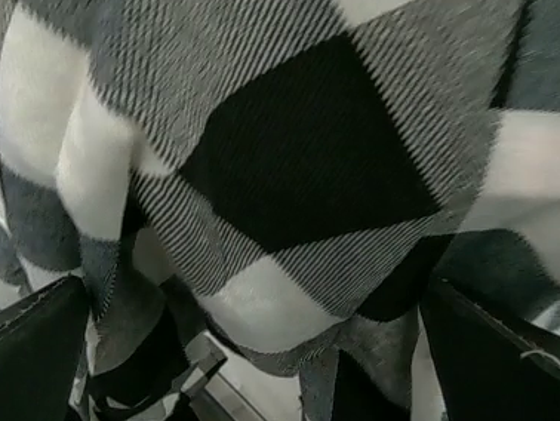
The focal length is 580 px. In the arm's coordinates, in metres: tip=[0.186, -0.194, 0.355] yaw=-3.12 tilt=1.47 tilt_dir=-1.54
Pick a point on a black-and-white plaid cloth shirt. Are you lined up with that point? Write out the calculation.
Black-and-white plaid cloth shirt: pixel (279, 83)
Where the gripper would land if lowered vertically: (258, 296)
Offset right in the image ≈ 0.007 m
Offset up in the image ≈ 0.002 m
Image right, in the arm's axes = (cos(yaw), sin(yaw)) = (cos(-3.12), sin(-3.12)) = (-1.000, -0.022)
Image up, in the arm's axes = (-sin(yaw), cos(yaw)) = (0.022, -1.000)
Move = offset right × image right + offset up × image up = 0.007 × (-1.000, -0.022) + 0.002 × (0.022, -1.000) = (-0.007, -0.002) m
Target = tip + move = (0.186, -0.194) + (-0.007, -0.002) = (0.179, -0.196) m
Distance to move = √((-0.007)² + (-0.002)²) = 0.007 m
Lined up (within 0.02 m)? 0.007 < 0.02, so yes
